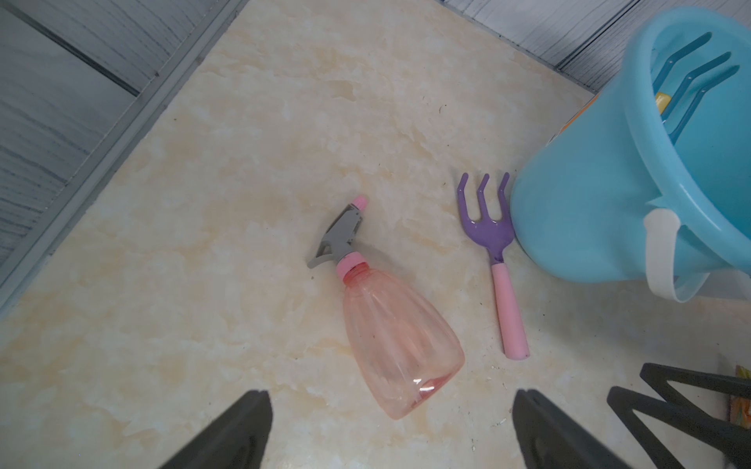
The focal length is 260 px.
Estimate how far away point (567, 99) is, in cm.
42.6
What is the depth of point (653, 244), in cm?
18.0
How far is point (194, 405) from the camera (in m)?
0.227
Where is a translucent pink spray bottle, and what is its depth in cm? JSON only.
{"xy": [408, 352], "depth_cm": 20.3}
